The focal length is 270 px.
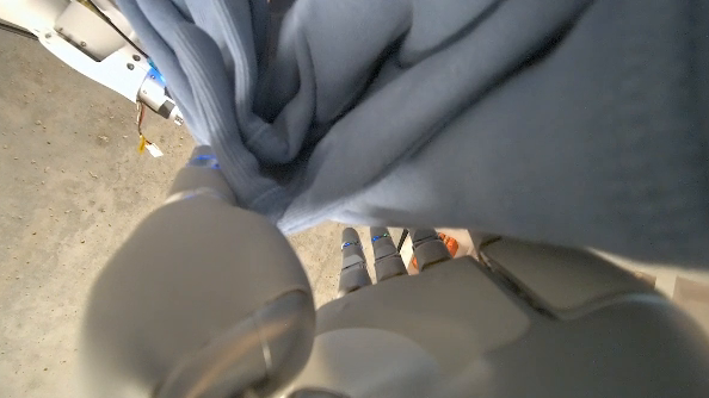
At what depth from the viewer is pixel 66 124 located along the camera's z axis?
22.33 inches

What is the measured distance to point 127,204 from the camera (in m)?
0.63

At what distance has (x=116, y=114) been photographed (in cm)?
61.0

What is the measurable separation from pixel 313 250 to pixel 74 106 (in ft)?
2.10

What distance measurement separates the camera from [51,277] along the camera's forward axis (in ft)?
1.86

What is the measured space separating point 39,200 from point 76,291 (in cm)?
20.6

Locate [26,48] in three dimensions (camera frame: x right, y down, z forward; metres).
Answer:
(-0.688, -0.291, 0.532)

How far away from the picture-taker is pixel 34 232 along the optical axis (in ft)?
1.79

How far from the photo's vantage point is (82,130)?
0.58 meters

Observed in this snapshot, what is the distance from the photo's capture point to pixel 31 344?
55.2 cm

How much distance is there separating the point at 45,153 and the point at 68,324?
36.9cm

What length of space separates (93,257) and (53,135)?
0.878ft

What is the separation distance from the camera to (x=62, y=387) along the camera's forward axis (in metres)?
0.58

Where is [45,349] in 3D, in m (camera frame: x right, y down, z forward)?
(-0.714, 0.321, 0.565)
